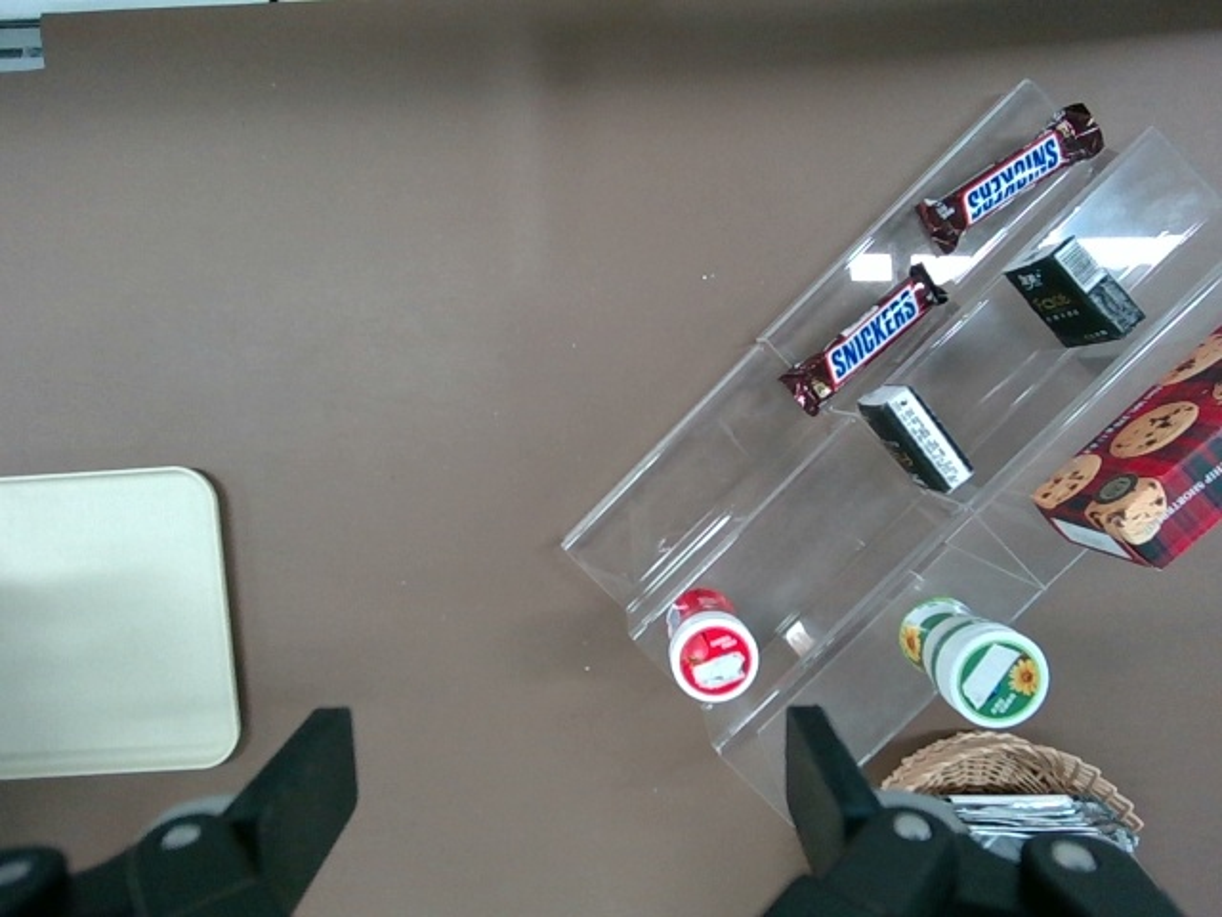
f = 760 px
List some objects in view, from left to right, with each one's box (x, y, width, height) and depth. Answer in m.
- clear acrylic display rack: [563, 82, 659, 732]; 0.620 m
- white red canister: [666, 588, 92, 115]; 0.417 m
- brown chocolate bar: [779, 264, 168, 152]; 0.533 m
- black white small box: [857, 386, 115, 107]; 0.456 m
- white green canister: [899, 598, 151, 130]; 0.382 m
- black white small box: [1004, 237, 140, 111]; 0.473 m

